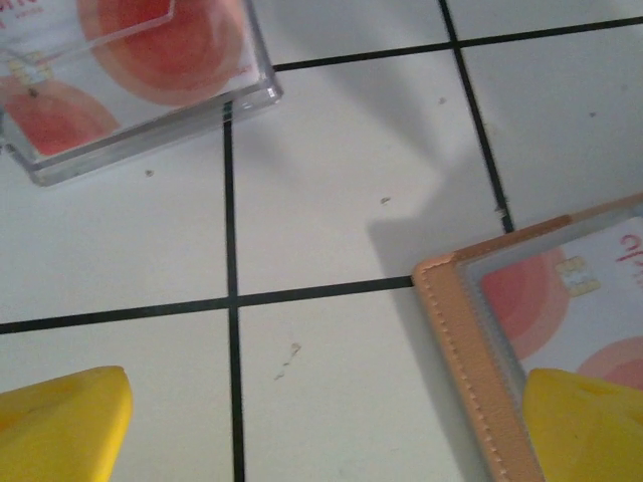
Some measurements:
### Guess how far the spot at pixel (316, 292) is from the lens. I need it in millimetres. A rough figure will do. Digits only.
137

### Any idea how far the spot at pixel (473, 27) is from the spot at pixel (361, 66)? I need it in millimetres. A rough figure will do. Digits only.
53

### What distance is the spot at pixel (361, 66) from the camera at? I need it in millimetres. A rough figure will do. Digits only.
169

### Estimate the camera's range to the spot at pixel (48, 212). I need it in millimetres. A rough figure will do. Digits only.
155

### What is the direct line distance between the spot at pixel (281, 184) and the spot at pixel (372, 278)? I need it in millimetres. A rough figure will do. Digits only.
50

### Now find how far the spot at pixel (536, 104) is from the spot at pixel (316, 292). I need it in millimetres. A rough figure will do. Digits only.
115

